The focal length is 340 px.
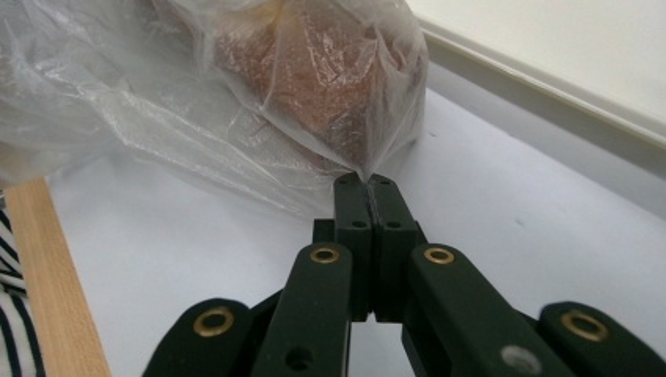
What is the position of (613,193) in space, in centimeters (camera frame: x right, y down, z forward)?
(10.8, 0.2, 13.0)

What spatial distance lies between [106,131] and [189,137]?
5.6 centimetres

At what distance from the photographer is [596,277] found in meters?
0.114

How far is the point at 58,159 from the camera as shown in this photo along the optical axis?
0.183 meters

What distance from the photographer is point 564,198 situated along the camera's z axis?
5.18 inches

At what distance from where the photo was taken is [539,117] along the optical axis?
15.5 cm

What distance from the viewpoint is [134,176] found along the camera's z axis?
172 millimetres

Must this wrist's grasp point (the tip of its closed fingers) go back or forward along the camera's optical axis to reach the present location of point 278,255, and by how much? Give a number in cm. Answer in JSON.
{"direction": "forward", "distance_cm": 2.4}

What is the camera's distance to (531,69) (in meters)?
0.144

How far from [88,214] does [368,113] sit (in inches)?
5.60

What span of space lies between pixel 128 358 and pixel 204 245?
0.048 metres

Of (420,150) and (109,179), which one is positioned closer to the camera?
(420,150)

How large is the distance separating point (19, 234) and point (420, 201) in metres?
0.190

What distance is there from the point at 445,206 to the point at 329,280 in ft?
0.287

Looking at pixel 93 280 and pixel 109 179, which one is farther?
pixel 109 179

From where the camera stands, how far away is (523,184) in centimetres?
13.8

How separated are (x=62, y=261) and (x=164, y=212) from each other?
4.9 centimetres

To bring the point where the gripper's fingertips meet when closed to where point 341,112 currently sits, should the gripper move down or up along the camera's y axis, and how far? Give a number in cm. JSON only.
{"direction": "up", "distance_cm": 3.4}

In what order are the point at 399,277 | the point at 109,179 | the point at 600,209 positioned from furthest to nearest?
the point at 109,179 > the point at 600,209 > the point at 399,277

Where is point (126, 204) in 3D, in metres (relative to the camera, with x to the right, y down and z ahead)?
(-0.099, 0.008, 0.163)

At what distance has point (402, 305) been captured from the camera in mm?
80

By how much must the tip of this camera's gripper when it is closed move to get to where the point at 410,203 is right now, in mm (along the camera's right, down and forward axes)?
(23, 0, 28)

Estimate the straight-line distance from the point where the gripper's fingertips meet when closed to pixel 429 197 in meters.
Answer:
0.042

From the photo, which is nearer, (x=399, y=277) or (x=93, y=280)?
(x=399, y=277)

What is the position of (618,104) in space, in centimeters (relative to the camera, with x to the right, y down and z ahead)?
(12.7, -3.7, 15.0)

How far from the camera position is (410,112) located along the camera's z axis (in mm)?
139

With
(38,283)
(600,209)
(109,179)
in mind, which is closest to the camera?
(600,209)
